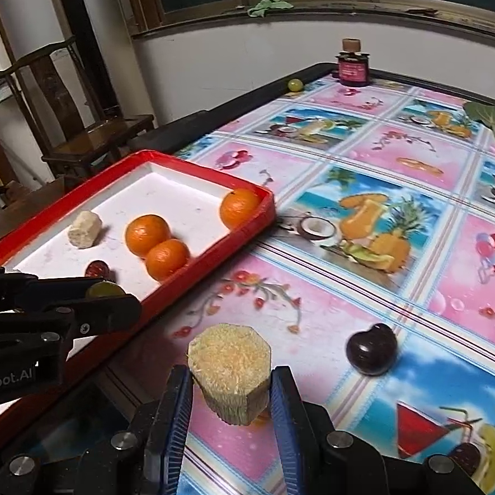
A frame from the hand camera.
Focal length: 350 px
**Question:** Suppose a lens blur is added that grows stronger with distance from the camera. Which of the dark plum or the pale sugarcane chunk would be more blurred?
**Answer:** the dark plum

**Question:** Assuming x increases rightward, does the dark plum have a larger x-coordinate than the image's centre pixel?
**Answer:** yes

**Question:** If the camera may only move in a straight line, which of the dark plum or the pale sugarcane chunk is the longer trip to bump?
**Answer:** the dark plum

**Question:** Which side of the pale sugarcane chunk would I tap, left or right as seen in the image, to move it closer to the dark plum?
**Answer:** left

